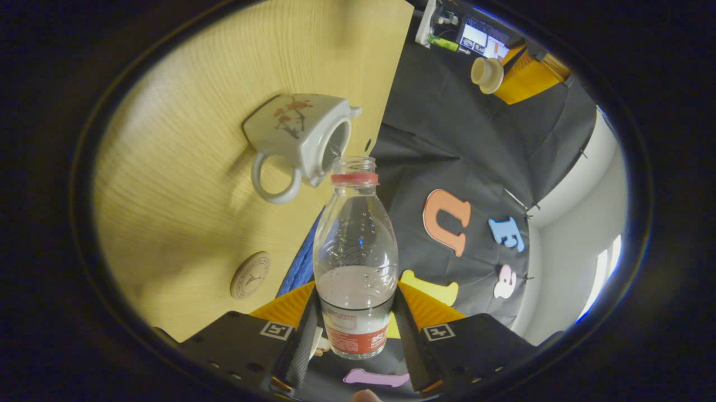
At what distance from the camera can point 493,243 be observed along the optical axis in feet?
2.693

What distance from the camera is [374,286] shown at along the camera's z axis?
0.333 feet

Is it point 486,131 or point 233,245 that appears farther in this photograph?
point 486,131

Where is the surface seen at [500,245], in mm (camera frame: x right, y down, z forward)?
(869, 289, 828)

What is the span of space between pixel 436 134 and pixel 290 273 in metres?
1.120

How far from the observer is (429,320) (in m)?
0.076

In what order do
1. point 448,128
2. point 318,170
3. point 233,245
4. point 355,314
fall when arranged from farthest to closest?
point 448,128, point 233,245, point 318,170, point 355,314

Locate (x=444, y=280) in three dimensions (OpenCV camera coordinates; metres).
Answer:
(0.370, 0.374, 0.651)

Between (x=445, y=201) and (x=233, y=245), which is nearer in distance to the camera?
(x=233, y=245)

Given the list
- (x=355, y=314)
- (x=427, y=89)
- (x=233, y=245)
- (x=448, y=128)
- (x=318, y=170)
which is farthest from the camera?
(x=448, y=128)

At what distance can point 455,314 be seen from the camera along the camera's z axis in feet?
0.252

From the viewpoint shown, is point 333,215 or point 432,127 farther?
point 432,127

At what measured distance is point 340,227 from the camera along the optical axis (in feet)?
0.354

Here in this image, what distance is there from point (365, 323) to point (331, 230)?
8.0 centimetres

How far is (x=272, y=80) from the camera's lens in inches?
4.69

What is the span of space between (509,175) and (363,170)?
1.305 meters

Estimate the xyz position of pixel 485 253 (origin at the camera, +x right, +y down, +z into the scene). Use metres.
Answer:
(0.695, 0.303, 0.777)

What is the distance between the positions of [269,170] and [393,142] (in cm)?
96.0

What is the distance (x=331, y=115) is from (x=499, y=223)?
1.241 m

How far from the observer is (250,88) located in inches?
4.03

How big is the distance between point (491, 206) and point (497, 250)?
13.12 inches

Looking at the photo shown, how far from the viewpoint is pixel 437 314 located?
0.081 m

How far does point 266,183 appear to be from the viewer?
221mm
